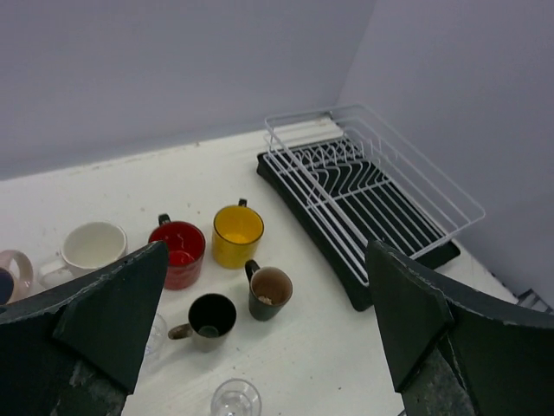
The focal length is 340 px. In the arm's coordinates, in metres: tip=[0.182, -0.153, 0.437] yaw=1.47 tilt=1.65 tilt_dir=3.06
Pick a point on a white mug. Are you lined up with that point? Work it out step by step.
White mug: at (95, 244)
Spot straight below the gripper: below the picture
Offset right in the picture: about -0.199 m
Offset up in the picture: about 0.237 m
Picture right, in the arm's axes = (cos(yaw), sin(yaw)) = (cos(1.47), sin(1.47)) = (0.101, 0.995)
Picture up, in the arm's axes = (-sin(yaw), cos(yaw)) = (-0.995, 0.101)
Move = offset right * picture right + offset up * picture up = -0.199 * (0.101, 0.995) + 0.237 * (-0.995, 0.101) = (-0.256, -0.174) m
New position = tip + move = (0.182, -0.153) + (-0.256, -0.174) = (-0.074, -0.327) m
Distance to move = sqrt((-0.256)^2 + (-0.174)^2) = 0.310 m
Lined up (within 0.02 m)? 0.310 >= 0.02, so no
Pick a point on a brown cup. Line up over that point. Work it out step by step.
Brown cup: at (270, 294)
Spot straight below the gripper: below the picture
Offset right in the picture: about 0.079 m
Offset up in the picture: about 0.227 m
Picture right, in the arm's axes = (cos(yaw), sin(yaw)) = (cos(1.47), sin(1.47)) = (0.101, 0.995)
Picture up, in the arm's axes = (-sin(yaw), cos(yaw)) = (-0.995, 0.101)
Move = offset right * picture right + offset up * picture up = 0.079 * (0.101, 0.995) + 0.227 * (-0.995, 0.101) = (-0.218, 0.102) m
New position = tip + move = (0.182, -0.153) + (-0.218, 0.102) = (-0.036, -0.051) m
Distance to move = sqrt((-0.218)^2 + 0.102^2) = 0.241 m
Lined up already (within 0.02 m)? 0.241 >= 0.02, so no
